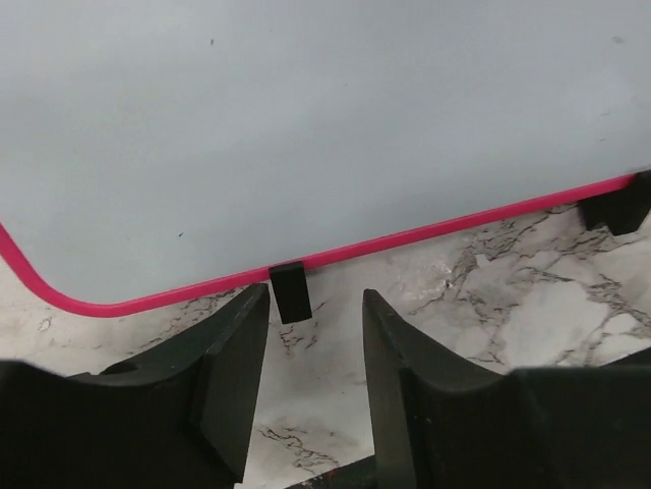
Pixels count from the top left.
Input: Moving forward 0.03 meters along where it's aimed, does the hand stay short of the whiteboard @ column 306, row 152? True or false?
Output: true
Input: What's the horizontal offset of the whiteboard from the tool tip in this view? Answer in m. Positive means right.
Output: -0.003
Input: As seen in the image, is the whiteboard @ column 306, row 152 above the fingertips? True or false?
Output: true
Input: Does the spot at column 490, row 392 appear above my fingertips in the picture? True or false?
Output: false
